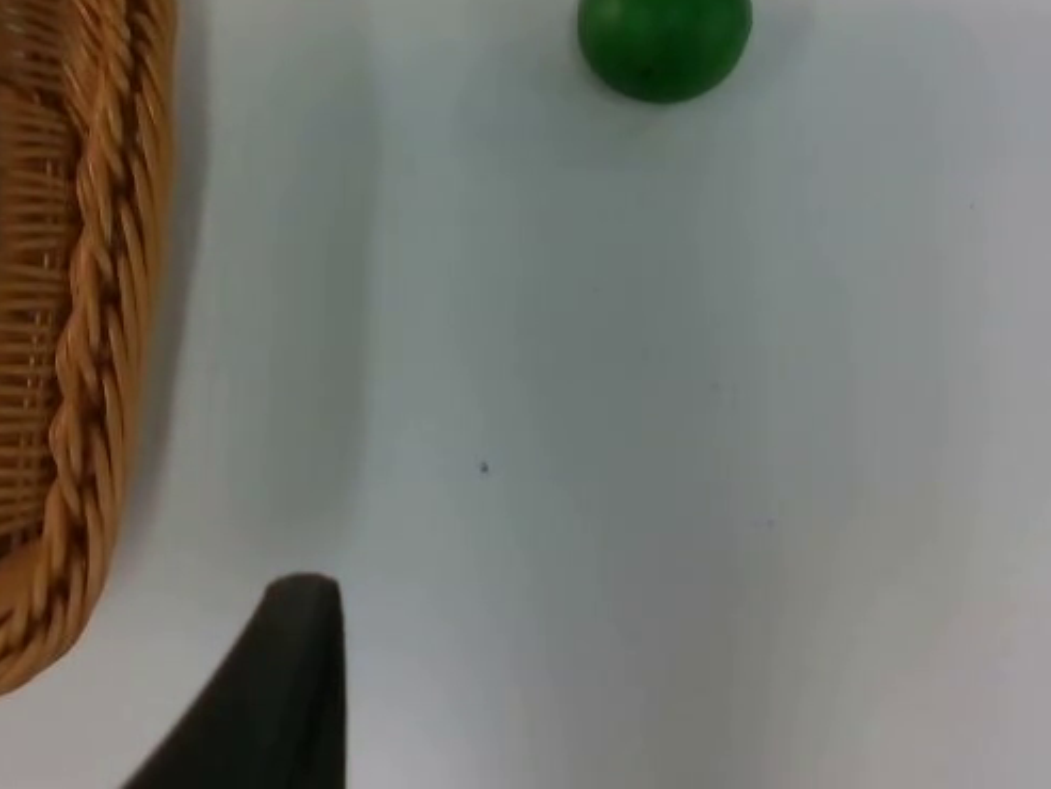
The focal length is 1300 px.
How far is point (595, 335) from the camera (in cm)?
34.7
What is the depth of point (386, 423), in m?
0.344
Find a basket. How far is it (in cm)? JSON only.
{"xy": [116, 299], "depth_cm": 29.2}
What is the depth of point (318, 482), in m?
0.341
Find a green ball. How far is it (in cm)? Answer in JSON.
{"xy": [664, 18], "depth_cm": 33.1}
